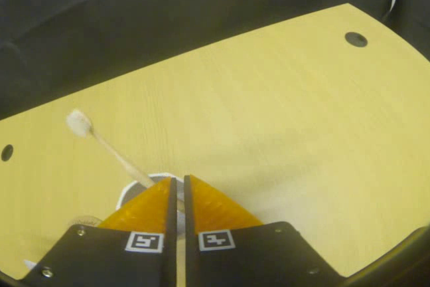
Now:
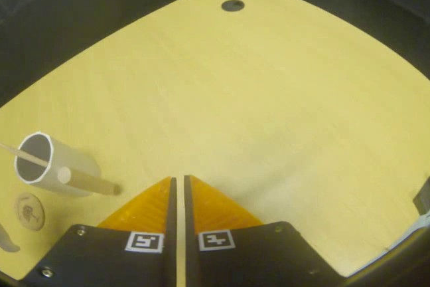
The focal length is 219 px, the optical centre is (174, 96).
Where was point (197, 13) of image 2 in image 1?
[320, 39]
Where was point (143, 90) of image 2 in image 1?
[278, 119]
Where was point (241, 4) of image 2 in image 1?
[364, 40]
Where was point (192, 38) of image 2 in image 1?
[323, 66]
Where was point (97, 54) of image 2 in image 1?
[209, 59]
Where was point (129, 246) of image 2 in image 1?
on the gripper
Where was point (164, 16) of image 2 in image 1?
[286, 32]
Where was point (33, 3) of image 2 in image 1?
out of view
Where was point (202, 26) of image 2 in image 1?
[331, 55]
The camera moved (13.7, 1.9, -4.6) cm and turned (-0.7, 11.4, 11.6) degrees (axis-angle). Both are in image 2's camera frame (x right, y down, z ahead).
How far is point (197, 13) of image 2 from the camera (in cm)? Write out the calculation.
In image 1: (320, 39)
Lens distortion: too large to triangulate
Estimated depth ≈ 44.4 cm
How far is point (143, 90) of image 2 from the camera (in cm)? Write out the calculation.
In image 1: (278, 119)
Lens distortion: too large to triangulate
Estimated depth ≈ 34.3 cm
